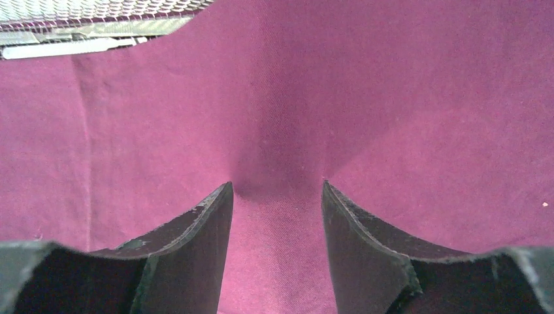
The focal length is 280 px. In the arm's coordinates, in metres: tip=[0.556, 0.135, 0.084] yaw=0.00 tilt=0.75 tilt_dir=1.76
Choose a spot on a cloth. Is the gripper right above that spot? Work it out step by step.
Cloth: at (381, 96)
Where the gripper would land: (289, 170)
Error right in the image ≈ 0.061 m
Error up in the image ≈ 0.051 m
Image right, in the arm's axes = (cos(yaw), sin(yaw)) = (cos(0.00), sin(0.00)) = (1.000, 0.000)
Image up, in the arm's axes = (-sin(yaw), cos(yaw)) = (0.000, 1.000)
Move = error right × image right + error up × image up = 0.061 × (1.000, 0.000) + 0.051 × (0.000, 1.000) = (0.061, 0.051) m
New position = tip + move = (0.556, 0.135) + (0.061, 0.051) = (0.617, 0.186) m
Length of the move = √(0.061² + 0.051²) = 0.080 m
Lined up (within 0.02 m)? 0.080 ≥ 0.02, so no
